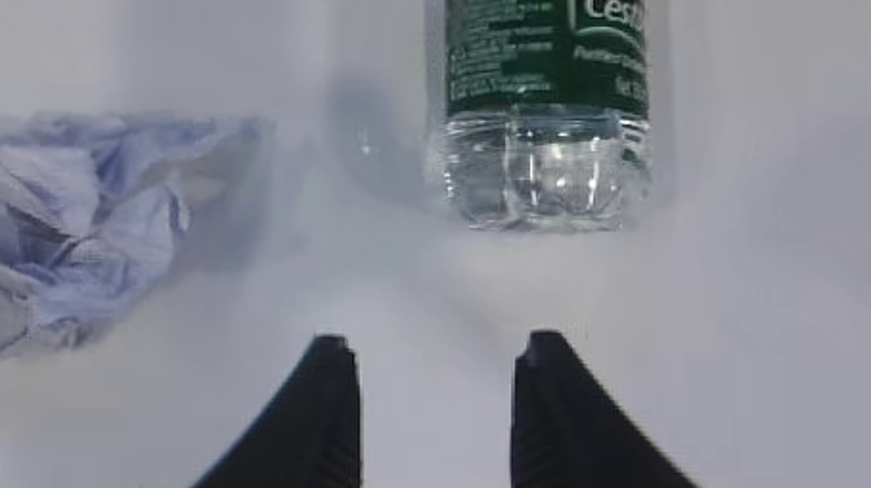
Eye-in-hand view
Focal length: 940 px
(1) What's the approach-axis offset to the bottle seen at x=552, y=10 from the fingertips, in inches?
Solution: ~6.0 inches
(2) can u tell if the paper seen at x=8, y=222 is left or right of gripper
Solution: left
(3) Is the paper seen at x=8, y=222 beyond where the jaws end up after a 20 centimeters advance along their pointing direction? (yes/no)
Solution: no
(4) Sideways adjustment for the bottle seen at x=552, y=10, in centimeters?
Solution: 3.6 centimeters to the right
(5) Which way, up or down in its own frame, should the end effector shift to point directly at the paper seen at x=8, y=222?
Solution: down
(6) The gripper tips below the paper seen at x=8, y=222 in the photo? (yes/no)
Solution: yes
